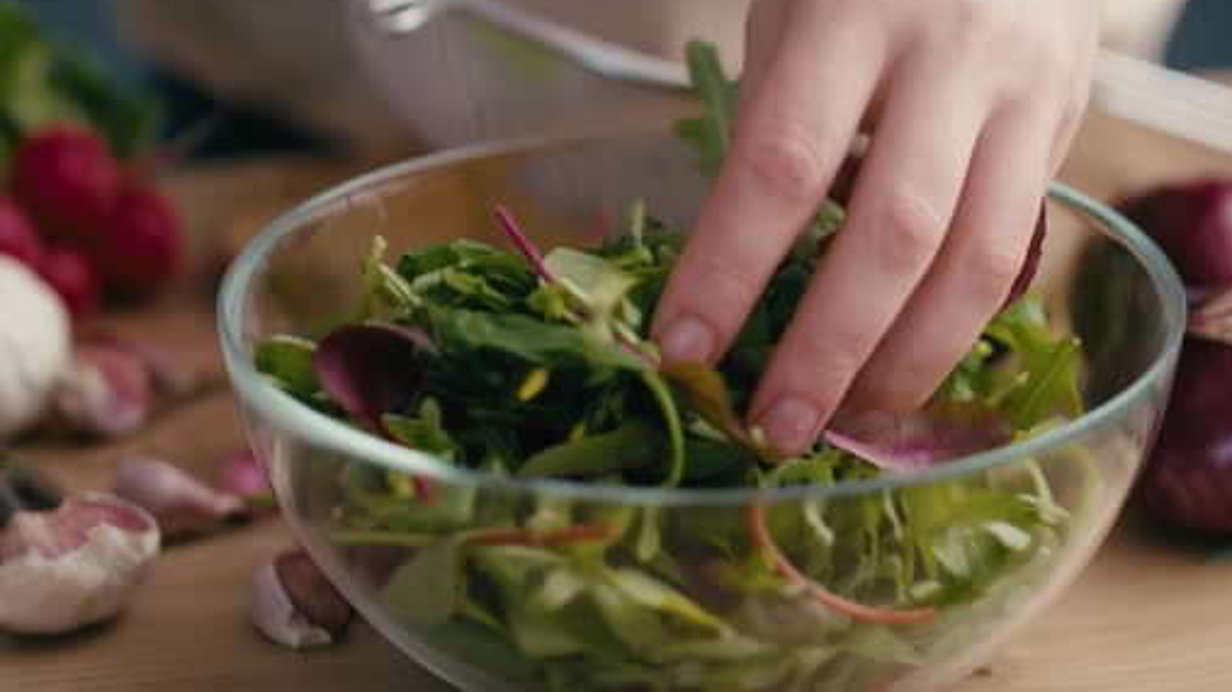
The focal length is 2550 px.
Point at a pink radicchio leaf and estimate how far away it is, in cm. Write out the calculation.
Pixel: (919, 435)
Opposite edges: (827, 443), (1012, 430)
Apparent size = sqrt((1012 - 827)^2 + (443 - 430)^2) = 185 px
Actual size: about 4.0 cm
Distance from the camera = focal length * actual size / apparent size = 2550 * 4.0 / 185 = 55.1 cm
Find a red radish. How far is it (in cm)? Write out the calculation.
Pixel: (139, 244)
Opposite edges: (132, 297), (147, 185)
Apparent size = sqrt((147 - 132)^2 + (297 - 185)^2) = 113 px
Actual size: about 3.6 cm
Distance from the camera = focal length * actual size / apparent size = 2550 * 3.6 / 113 = 81.2 cm
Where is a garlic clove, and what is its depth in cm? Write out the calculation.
Pixel: (173, 496)
Opposite edges: (115, 472), (236, 515)
Apparent size = sqrt((236 - 115)^2 + (515 - 472)^2) = 128 px
Actual size: about 3.3 cm
Distance from the camera = focal length * actual size / apparent size = 2550 * 3.3 / 128 = 65.7 cm
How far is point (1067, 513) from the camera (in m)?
0.536
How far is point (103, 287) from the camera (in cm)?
81.8
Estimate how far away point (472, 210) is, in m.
0.652
